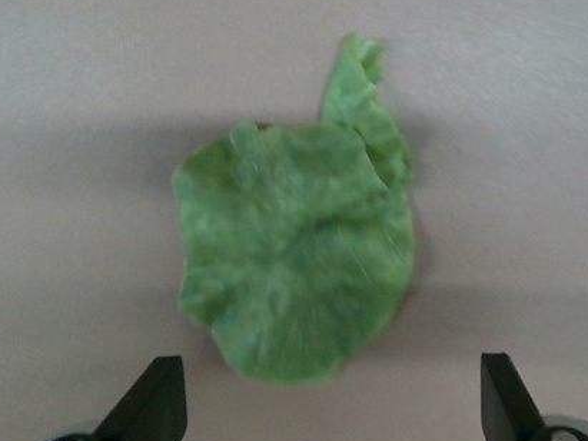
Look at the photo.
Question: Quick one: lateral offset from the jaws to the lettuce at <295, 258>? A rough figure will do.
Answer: 21 mm to the left.

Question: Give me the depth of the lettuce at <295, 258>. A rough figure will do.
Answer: Maybe 240 mm.

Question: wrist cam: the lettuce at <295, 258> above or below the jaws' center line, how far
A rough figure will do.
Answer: Offset is 11 mm up.

